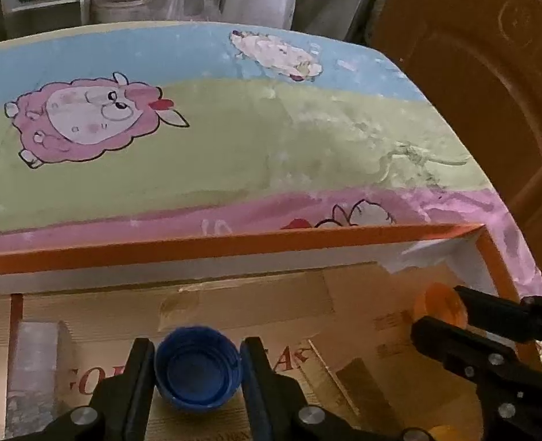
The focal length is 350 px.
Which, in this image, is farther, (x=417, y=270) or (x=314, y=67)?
(x=314, y=67)

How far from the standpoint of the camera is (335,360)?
0.129 m

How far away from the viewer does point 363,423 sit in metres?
0.115

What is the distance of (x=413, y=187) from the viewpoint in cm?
25.4

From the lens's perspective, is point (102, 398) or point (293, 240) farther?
point (293, 240)

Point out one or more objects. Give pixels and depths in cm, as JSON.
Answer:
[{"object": "blue bottle cap", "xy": [197, 376], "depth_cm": 10.8}, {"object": "sheep-print cloth", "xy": [203, 143], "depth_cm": 21.7}, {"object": "orange-rimmed cardboard box", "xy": [203, 247], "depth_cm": 13.7}, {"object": "orange cap", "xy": [435, 301], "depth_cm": 16.1}]

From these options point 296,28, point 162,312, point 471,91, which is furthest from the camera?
point 296,28

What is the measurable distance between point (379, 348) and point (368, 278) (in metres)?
0.038

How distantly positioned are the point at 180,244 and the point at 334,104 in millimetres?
217

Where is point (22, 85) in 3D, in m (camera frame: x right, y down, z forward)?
(-0.194, -0.118, 0.219)

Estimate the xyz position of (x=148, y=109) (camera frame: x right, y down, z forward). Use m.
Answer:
(-0.082, -0.079, 0.227)

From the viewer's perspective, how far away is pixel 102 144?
0.197 m

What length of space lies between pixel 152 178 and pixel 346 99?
0.202 m

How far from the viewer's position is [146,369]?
0.088 m

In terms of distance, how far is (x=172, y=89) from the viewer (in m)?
0.248

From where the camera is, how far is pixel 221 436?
115 millimetres

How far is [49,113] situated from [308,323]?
21.7 centimetres

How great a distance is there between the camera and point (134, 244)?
124 millimetres
